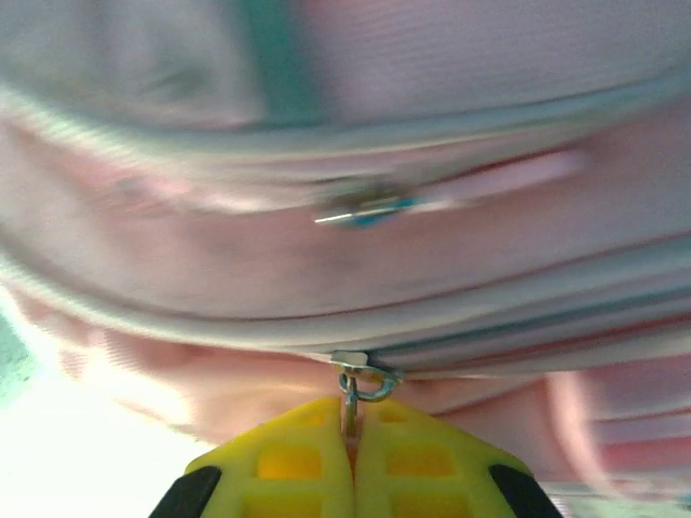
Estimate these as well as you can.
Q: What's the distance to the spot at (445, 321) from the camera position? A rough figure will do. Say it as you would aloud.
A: Eight centimetres.
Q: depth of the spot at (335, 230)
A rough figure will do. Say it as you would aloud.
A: Eight centimetres.
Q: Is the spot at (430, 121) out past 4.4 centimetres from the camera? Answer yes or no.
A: Yes.
